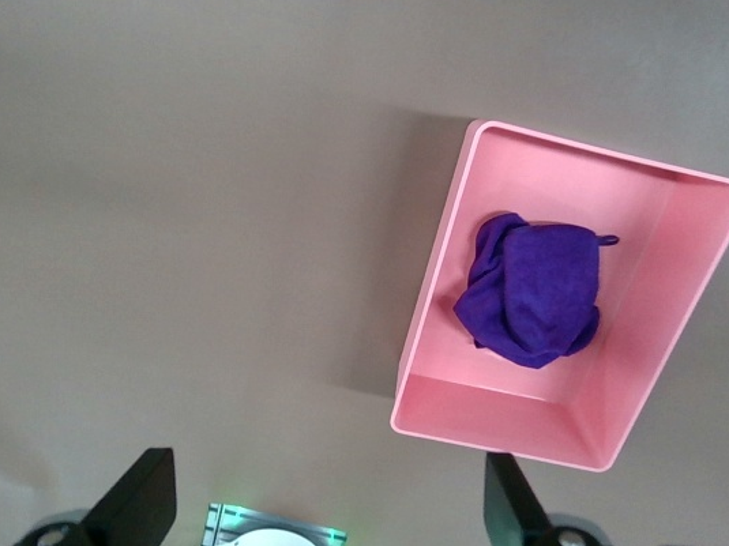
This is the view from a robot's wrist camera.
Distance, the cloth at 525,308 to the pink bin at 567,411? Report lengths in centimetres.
Roughly 17.7 cm
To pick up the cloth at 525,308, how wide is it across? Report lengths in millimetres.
Roughly 142 mm
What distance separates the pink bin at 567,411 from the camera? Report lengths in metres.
Roughly 0.636 m
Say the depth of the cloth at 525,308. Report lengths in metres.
Roughly 0.548 m
